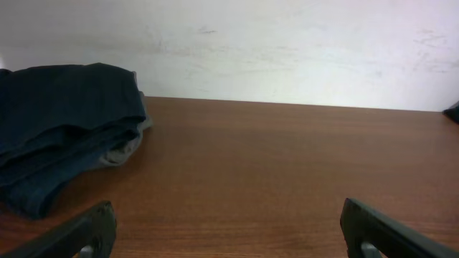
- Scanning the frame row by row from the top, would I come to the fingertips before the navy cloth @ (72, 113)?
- Nope.
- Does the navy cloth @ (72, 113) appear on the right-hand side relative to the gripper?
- Nope.
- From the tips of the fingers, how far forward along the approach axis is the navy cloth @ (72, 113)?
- 7.9 in more.
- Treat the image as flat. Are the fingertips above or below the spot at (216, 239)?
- In the image, the fingertips are above the spot at (216, 239).
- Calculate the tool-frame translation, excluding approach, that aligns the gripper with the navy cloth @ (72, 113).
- It's 7.9 in left and 1.5 in down.
